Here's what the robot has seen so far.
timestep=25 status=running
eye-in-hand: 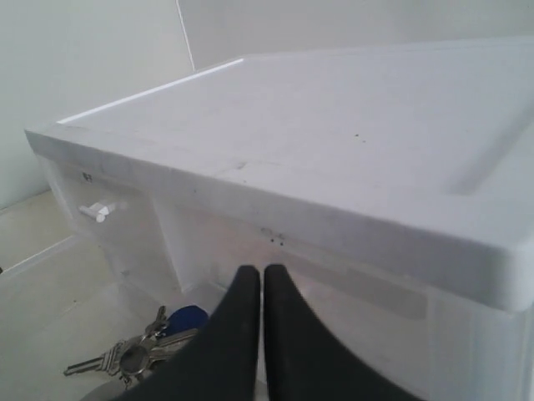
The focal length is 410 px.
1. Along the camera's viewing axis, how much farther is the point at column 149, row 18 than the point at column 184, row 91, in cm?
approx. 53.6 centimetres
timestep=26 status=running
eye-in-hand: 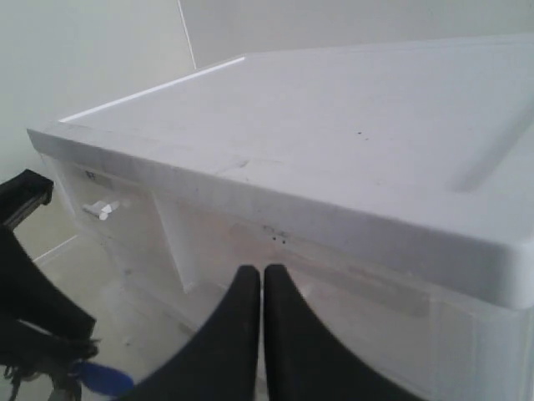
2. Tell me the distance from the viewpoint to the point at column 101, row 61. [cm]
approx. 86.1 centimetres
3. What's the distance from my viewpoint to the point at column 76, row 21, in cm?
approx. 81.2 centimetres
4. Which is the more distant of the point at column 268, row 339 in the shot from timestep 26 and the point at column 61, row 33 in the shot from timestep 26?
the point at column 61, row 33 in the shot from timestep 26
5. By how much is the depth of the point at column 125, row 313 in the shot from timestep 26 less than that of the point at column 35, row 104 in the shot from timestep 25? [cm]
32.3 centimetres
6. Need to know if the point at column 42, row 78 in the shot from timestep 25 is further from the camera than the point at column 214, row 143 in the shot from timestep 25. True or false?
true
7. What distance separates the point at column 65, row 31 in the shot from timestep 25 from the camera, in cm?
approx. 80.6 centimetres
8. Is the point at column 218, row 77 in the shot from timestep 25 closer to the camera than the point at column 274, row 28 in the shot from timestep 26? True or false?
true
